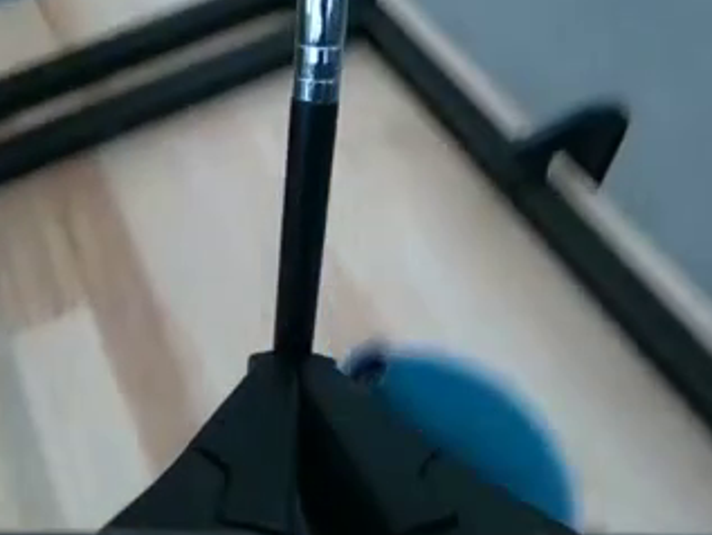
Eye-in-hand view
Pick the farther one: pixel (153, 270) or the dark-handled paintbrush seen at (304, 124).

pixel (153, 270)

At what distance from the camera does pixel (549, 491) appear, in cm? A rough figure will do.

21

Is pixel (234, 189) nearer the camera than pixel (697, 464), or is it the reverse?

pixel (697, 464)

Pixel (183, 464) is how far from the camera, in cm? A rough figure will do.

7

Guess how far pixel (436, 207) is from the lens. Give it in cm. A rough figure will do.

41

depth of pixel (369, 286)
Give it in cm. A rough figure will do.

38

